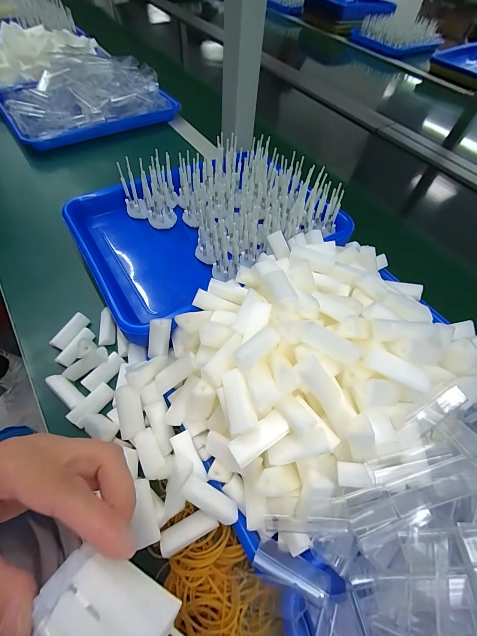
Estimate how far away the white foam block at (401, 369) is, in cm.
21.5
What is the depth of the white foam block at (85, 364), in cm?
30.8
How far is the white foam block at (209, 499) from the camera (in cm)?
23.3
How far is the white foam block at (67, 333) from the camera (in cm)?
33.6
